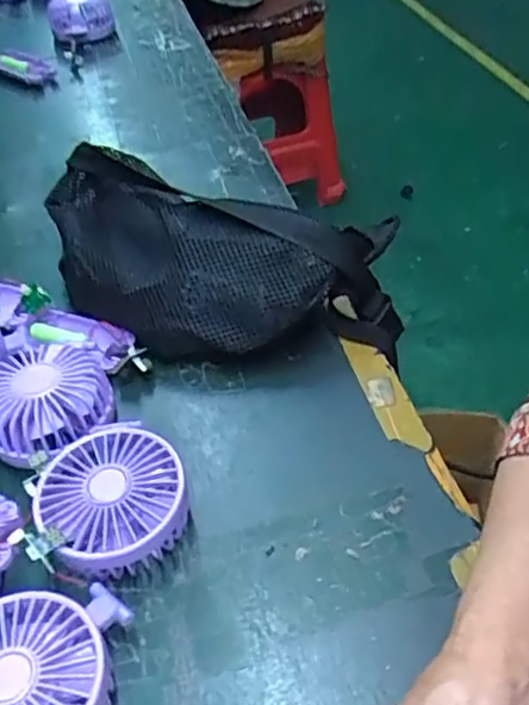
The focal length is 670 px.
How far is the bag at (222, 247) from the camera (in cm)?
51.9
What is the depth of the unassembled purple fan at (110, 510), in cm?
40.4
